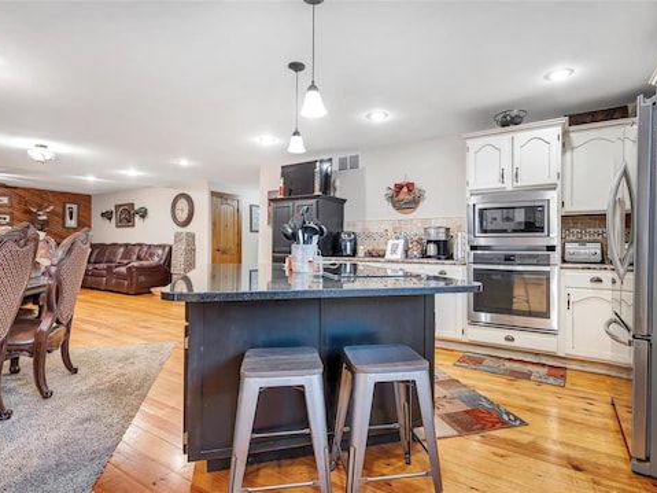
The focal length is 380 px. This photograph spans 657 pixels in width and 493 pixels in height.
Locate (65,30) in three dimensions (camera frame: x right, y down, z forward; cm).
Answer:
(-149, -122, 216)

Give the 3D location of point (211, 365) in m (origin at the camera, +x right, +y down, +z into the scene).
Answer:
(-0.48, 0.49, 1.56)

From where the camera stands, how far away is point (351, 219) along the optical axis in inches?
187

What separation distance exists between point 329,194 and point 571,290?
2.81 meters

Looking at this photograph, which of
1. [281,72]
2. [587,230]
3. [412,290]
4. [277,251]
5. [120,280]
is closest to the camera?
[412,290]

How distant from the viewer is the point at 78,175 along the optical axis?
6.83 m

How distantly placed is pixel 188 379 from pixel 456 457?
4.13 ft

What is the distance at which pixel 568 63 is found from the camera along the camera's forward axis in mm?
2457

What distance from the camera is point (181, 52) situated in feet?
7.85

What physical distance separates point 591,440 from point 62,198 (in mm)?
10737

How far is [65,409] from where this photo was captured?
2.25m

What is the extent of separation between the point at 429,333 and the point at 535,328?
180 cm

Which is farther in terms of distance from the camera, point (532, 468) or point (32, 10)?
point (32, 10)

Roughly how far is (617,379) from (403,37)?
2348 mm

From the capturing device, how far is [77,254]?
2.59m

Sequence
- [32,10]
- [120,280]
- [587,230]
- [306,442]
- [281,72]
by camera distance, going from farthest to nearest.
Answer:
1. [120,280]
2. [587,230]
3. [281,72]
4. [32,10]
5. [306,442]

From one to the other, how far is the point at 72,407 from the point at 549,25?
3.51 meters

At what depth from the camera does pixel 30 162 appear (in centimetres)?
585

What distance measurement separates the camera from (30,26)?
6.96ft

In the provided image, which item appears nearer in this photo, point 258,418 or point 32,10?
point 258,418

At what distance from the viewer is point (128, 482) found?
158 cm

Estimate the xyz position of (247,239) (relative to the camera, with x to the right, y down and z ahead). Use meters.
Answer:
(-1.92, -0.16, 9.03)

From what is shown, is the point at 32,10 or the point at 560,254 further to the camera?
the point at 560,254
